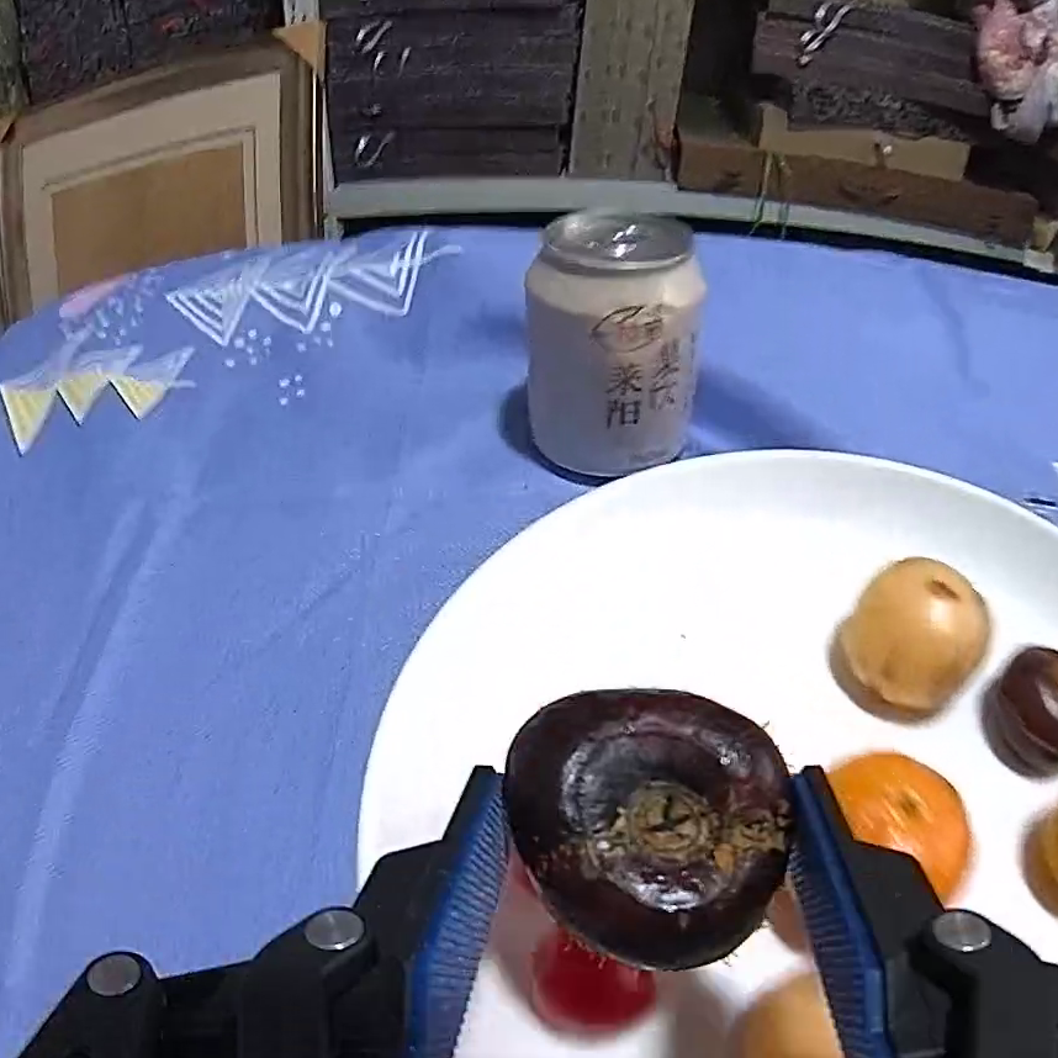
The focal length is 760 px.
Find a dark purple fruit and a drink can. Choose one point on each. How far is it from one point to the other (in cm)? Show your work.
Dark purple fruit: pixel (645, 803), depth: about 10.5 cm
Drink can: pixel (611, 285), depth: about 23.3 cm
Difference across the image: about 13.2 cm
Depth difference = 23.3 - 10.5 = 12.8 cm
Straight-line distance = sqrt(difference across the image^2 + depth difference^2) = sqrt(13.2^2 + 12.8^2) = 18.4 cm
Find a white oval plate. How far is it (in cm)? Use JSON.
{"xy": [714, 575], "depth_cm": 24.0}
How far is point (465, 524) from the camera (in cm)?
26.8
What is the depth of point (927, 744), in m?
0.213
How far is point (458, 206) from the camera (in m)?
1.087
